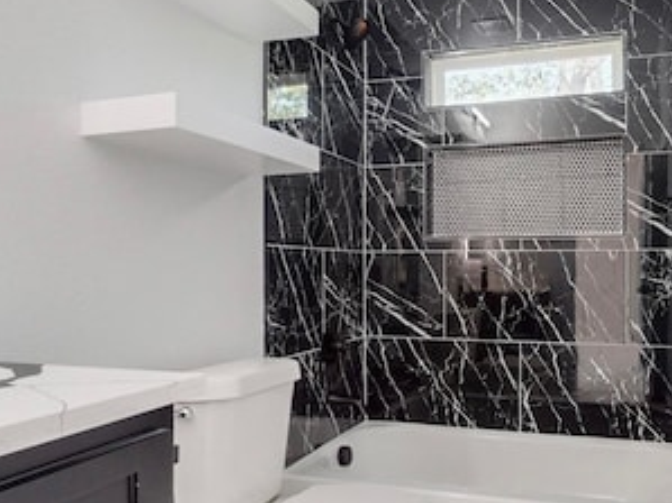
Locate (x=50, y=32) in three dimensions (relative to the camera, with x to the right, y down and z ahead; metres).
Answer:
(-0.60, -0.46, 1.56)

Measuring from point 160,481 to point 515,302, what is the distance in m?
2.32

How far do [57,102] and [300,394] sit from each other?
1407 millimetres

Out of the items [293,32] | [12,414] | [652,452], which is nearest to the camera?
[12,414]

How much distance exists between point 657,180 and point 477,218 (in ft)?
2.34

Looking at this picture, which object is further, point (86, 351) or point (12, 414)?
point (86, 351)

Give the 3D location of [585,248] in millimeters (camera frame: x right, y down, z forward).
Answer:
(1011, -11, 3030)

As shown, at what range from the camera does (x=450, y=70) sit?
3276 millimetres

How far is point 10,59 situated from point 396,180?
2045 millimetres

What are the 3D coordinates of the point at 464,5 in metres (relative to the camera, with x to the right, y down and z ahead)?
(0.55, -1.05, 3.21)

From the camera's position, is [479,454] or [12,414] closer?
[12,414]

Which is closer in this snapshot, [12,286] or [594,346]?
[12,286]

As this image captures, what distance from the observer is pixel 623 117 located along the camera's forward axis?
299 centimetres

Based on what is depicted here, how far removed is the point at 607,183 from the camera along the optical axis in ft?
9.85

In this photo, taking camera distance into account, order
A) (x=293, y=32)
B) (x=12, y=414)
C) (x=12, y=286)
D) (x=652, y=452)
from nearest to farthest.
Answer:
(x=12, y=414) < (x=12, y=286) < (x=293, y=32) < (x=652, y=452)

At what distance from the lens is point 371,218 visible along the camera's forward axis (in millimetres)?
3320

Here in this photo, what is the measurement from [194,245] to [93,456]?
3.96 feet

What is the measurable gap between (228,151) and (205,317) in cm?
52

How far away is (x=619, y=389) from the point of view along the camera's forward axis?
2970 millimetres

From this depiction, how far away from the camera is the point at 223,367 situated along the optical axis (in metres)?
1.92

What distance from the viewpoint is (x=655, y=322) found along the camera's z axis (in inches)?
116

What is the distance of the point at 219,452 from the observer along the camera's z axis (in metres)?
1.77

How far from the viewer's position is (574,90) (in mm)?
3098
